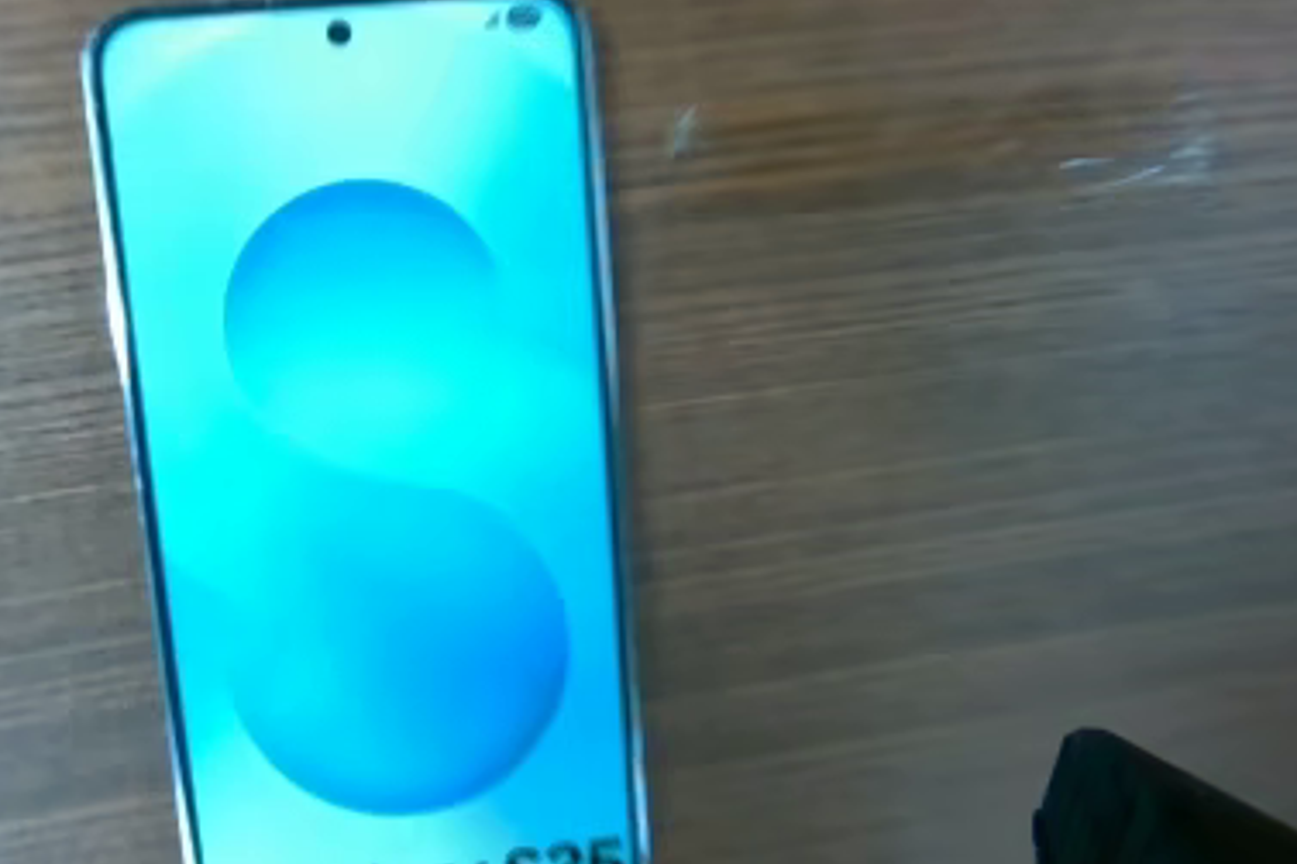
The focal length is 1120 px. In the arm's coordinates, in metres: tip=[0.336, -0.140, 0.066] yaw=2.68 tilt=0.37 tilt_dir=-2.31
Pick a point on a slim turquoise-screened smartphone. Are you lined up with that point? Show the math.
Slim turquoise-screened smartphone: at (362, 476)
Spot straight below the gripper: (451, 568)
Offset right in the image: about -0.014 m
Offset up in the image: about 0.014 m
Image right, in the arm's axes = (cos(yaw), sin(yaw)) = (cos(2.68), sin(2.68)) = (-0.895, 0.445)
Image up, in the arm's axes = (-sin(yaw), cos(yaw)) = (-0.445, -0.895)
Move = offset right * image right + offset up * image up = -0.014 * (-0.895, 0.445) + 0.014 * (-0.445, -0.895) = (0.006, -0.019) m
Target = tip + move = (0.336, -0.140) + (0.006, -0.019) = (0.342, -0.159) m
Distance to move = sqrt(0.006^2 + (-0.019)^2) = 0.01992 m
Lined up (within 0.02 m)? 0.01992 < 0.02, so yes
